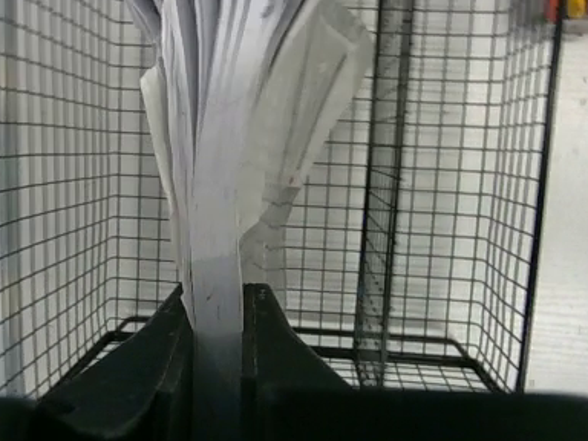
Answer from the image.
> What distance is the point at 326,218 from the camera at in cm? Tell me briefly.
Somewhere near 39.5cm.
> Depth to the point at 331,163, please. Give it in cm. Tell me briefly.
Estimated at 39.0cm.
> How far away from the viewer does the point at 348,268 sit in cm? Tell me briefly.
39.9cm, roughly.
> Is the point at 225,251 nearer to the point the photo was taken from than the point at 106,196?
yes
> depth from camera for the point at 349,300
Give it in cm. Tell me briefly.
That's 40.2cm.
